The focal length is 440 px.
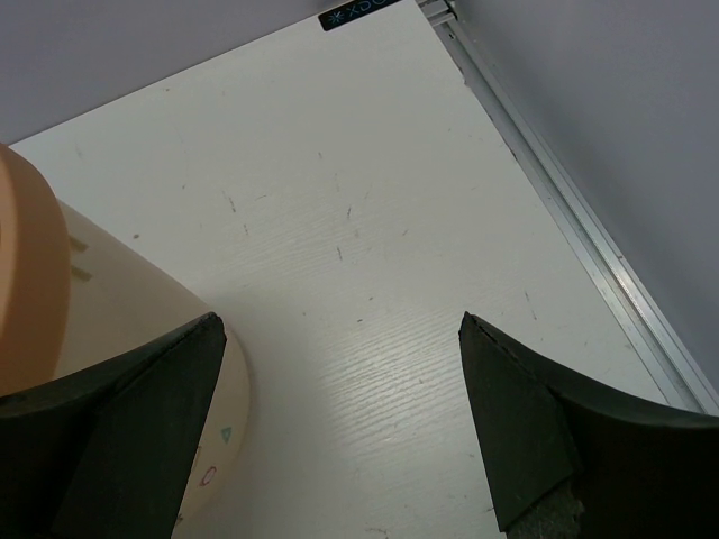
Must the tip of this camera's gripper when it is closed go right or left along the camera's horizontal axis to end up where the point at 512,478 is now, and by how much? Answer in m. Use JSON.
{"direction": "right", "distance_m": 0.041}

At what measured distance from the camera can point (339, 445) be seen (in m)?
0.346

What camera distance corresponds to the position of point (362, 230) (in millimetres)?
414

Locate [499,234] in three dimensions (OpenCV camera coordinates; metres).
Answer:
(0.123, -0.037, 0.386)

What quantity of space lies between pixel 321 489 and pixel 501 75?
0.450 meters

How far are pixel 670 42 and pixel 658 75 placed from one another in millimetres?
23

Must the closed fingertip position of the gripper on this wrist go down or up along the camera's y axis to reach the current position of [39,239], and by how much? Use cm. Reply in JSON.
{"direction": "up", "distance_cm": 3.1}

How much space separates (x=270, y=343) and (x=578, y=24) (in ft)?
1.201

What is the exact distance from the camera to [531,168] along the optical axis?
0.422 m

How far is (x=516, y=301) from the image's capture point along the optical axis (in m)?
0.361

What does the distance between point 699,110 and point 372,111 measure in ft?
0.943

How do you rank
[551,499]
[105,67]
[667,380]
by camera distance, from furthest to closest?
[105,67], [667,380], [551,499]

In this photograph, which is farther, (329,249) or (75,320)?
(329,249)

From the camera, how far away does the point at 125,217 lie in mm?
479

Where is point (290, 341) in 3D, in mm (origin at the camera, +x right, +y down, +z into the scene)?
(-61, 58, 387)

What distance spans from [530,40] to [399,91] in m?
0.135

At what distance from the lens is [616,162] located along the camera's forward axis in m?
0.365

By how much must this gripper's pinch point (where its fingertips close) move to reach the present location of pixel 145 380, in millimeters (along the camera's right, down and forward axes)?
(-40, 6, -55)

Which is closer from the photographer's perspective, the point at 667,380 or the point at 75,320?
the point at 75,320

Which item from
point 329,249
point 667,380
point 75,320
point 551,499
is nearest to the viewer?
point 551,499

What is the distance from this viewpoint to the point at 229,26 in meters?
0.523

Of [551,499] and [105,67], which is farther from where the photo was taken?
[105,67]

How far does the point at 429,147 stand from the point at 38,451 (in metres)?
0.419

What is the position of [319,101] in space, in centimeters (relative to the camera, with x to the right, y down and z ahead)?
(-4.5, -19.4, 48.7)

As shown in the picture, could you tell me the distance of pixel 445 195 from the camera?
16.19 inches

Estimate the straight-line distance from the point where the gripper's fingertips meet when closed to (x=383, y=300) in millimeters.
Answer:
236

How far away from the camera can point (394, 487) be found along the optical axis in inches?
12.85
